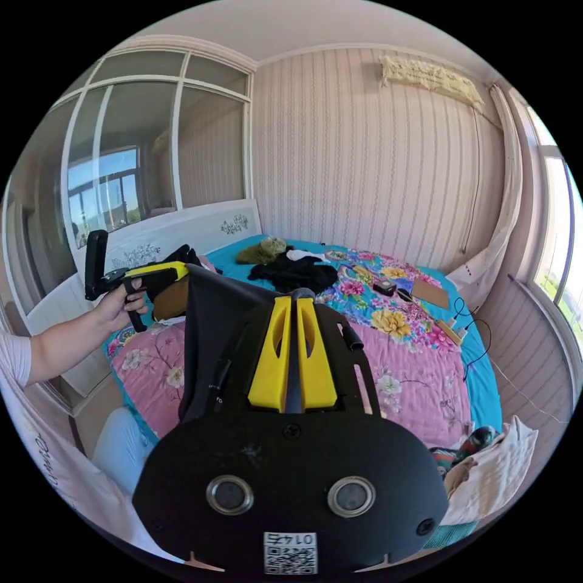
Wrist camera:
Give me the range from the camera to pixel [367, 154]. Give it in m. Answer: 1.059 m
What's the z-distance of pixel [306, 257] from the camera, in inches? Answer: 50.4 in
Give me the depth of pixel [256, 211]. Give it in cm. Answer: 180.8 cm
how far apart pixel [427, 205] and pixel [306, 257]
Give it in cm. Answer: 116.5 cm
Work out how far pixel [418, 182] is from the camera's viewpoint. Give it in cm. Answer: 98.2 cm
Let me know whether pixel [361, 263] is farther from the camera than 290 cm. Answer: Nope
